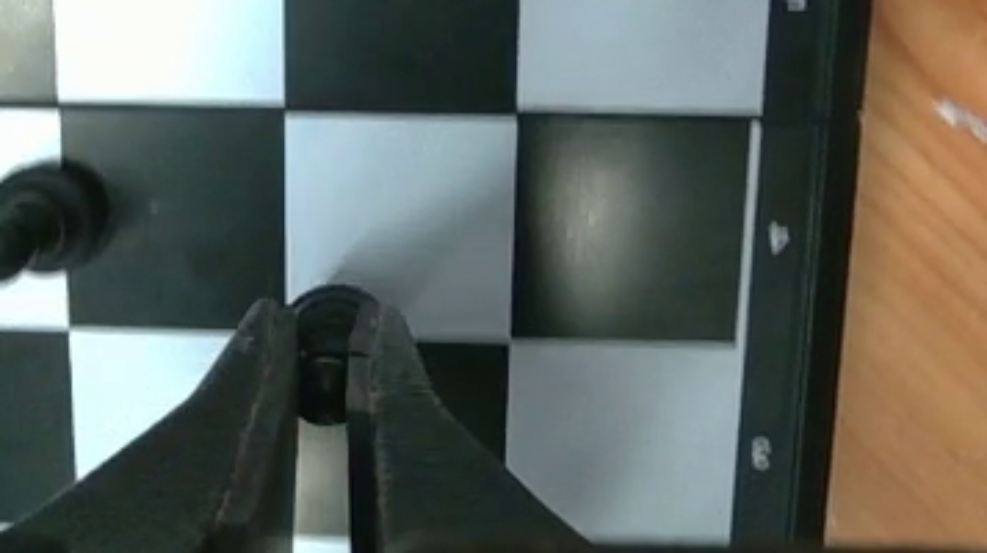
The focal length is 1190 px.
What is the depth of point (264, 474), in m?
0.09
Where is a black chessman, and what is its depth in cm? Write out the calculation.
Location: (42, 230)
Edge pixels: (27, 165), (43, 272)
Span in pixels = √((43 - 27)² + (272 - 165)²) = 108 px
Actual span ≈ 1.5 cm
Distance from the camera = focal length × actual span / span in pixels = 1190 × 1.5 / 108 = 16.5 cm
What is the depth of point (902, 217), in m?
0.18
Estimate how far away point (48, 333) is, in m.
0.17
